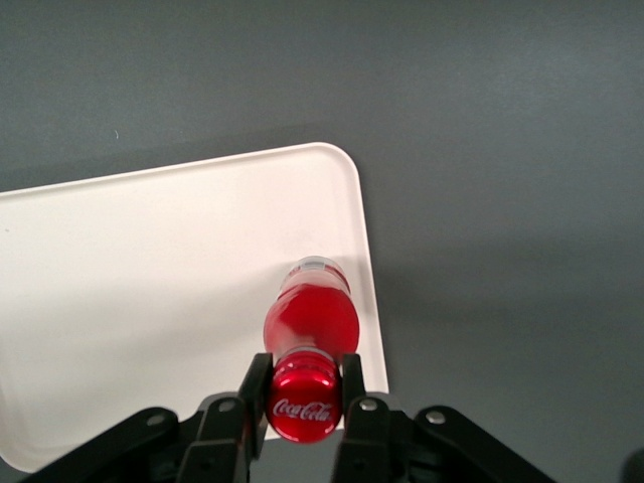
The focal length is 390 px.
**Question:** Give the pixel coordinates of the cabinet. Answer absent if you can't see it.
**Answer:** absent

**Question:** Straight-line distance, pixel <199, 72> to the tray near <160, 292>? Answer absent if you can't see it.
**Answer:** approx. 0.177m

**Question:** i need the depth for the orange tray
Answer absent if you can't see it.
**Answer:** absent

**Question:** What depth does the camera see the coke bottle at? Answer absent if you can't see it.
**Answer:** approx. 0.161m

